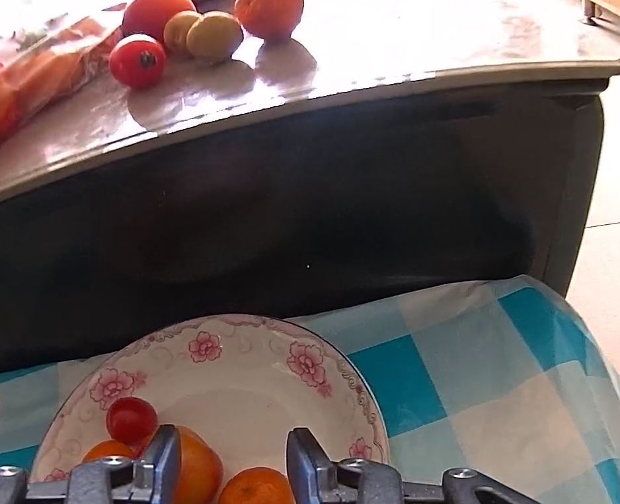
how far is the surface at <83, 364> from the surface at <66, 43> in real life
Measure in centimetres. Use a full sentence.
The actual distance between the surface at <66, 43> and the surface at <83, 364> is close to 20.9 cm.
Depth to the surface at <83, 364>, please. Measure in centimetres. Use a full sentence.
From the lens, the surface at <83, 364> is about 29.6 cm away.
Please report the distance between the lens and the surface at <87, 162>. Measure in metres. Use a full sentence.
From the viewpoint of this photo, the surface at <87, 162> is 0.191 m away.
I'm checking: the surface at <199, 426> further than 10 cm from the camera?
yes
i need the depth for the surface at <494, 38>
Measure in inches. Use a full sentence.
Along the camera's viewing axis, the surface at <494, 38> is 8.1 in out.
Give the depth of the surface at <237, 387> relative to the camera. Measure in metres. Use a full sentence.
From the viewpoint of this photo, the surface at <237, 387> is 0.257 m away.
